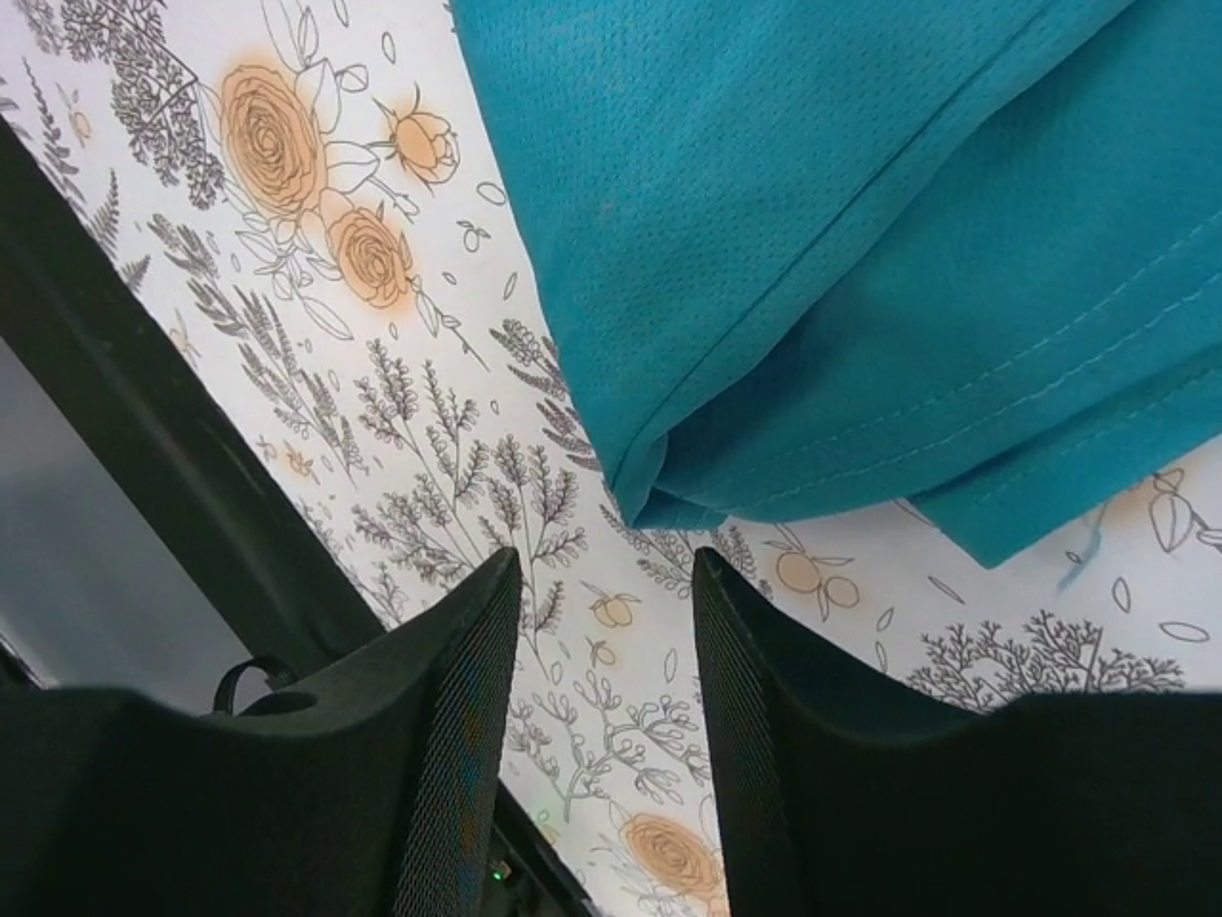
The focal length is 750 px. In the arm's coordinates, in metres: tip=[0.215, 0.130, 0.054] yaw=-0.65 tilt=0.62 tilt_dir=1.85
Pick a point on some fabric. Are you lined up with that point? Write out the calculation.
Fabric: pixel (875, 151)
Going straight down, the gripper lands at: (655, 510)
Offset right in the image: about 0.038 m
Offset up in the image: about 0.078 m
Image right, in the arm's axes = (cos(yaw), sin(yaw)) = (cos(-0.65), sin(-0.65)) = (0.796, -0.605)
Image up, in the arm's axes = (-sin(yaw), cos(yaw)) = (0.605, 0.796)
Move = offset right * image right + offset up * image up = 0.038 * (0.796, -0.605) + 0.078 * (0.605, 0.796) = (0.077, 0.039) m
New position = tip + move = (0.215, 0.130) + (0.077, 0.039) = (0.292, 0.169) m
Length of the move = sqrt(0.077^2 + 0.039^2) = 0.086 m
Lined up (within 0.02 m)? 0.086 >= 0.02, so no
